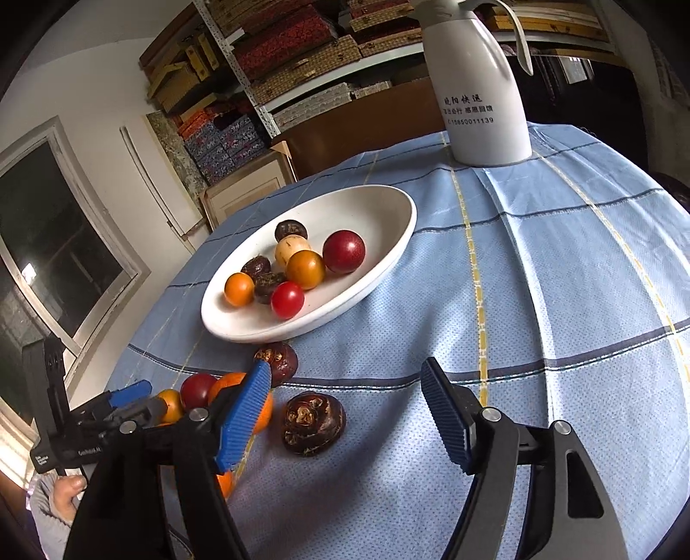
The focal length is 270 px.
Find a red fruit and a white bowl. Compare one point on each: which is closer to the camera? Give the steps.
Red fruit: pixel (343, 247), depth ≈ 22.7 cm
White bowl: pixel (382, 213), depth ≈ 29.9 cm
Compare the depths: 22.7 < 29.9
Closer to the camera: red fruit
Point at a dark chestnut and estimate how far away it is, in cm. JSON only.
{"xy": [315, 417], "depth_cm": 14.0}
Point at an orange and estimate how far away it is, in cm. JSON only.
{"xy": [233, 376], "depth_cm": 16.5}
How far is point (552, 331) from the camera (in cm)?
12.8
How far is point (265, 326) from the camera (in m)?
0.238
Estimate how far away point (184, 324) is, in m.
0.349
